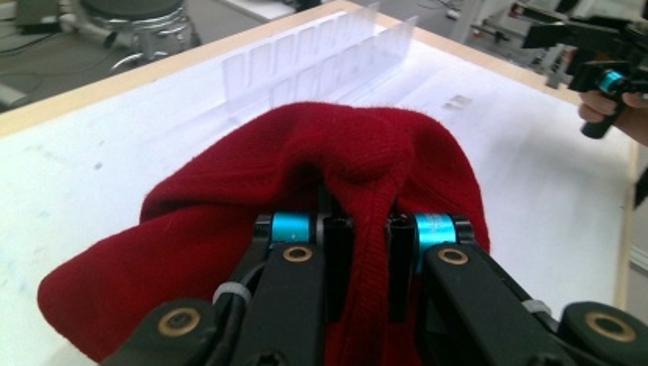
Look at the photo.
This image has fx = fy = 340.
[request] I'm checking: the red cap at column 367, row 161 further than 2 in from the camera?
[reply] Yep.
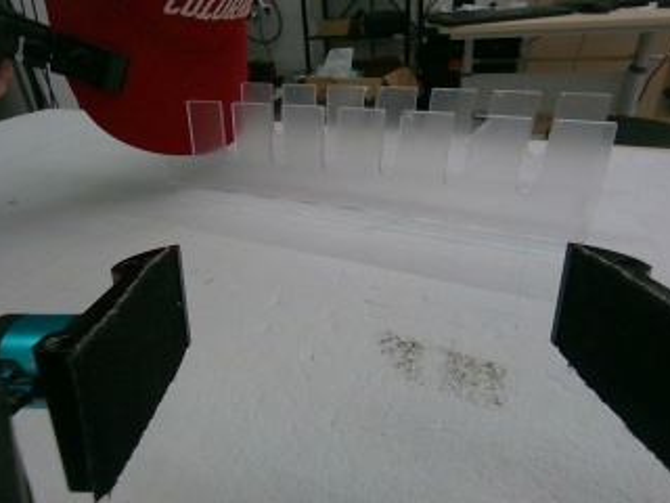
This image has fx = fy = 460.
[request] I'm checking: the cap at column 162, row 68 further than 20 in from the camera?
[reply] Nope.
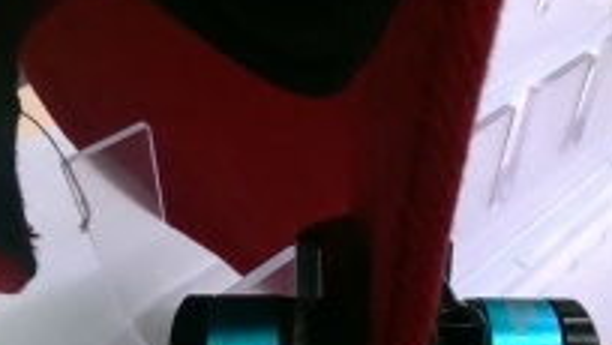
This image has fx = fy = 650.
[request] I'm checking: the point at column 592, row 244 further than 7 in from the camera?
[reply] Yep.
